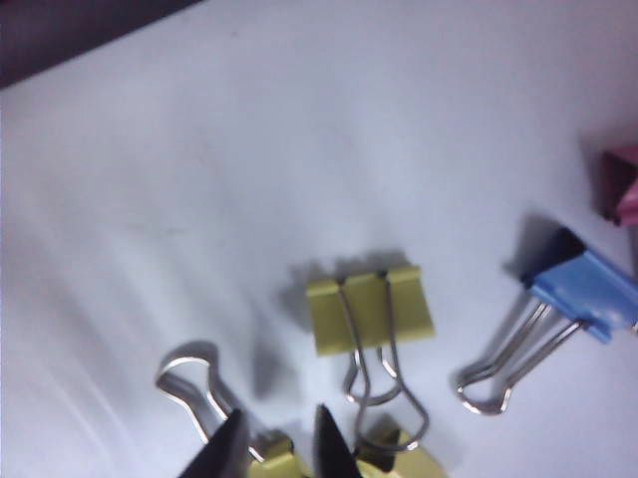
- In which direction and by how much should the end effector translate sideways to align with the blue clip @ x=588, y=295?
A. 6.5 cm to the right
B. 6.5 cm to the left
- A
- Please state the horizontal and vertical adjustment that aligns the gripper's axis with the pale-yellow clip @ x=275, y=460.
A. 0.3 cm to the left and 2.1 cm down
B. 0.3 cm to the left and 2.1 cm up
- A
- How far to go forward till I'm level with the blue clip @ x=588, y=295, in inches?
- 0.6 in
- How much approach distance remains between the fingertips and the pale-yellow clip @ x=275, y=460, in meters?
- 0.006 m
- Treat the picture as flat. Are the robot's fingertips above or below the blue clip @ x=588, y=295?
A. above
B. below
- B
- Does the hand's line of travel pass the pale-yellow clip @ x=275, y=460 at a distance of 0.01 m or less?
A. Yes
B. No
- B
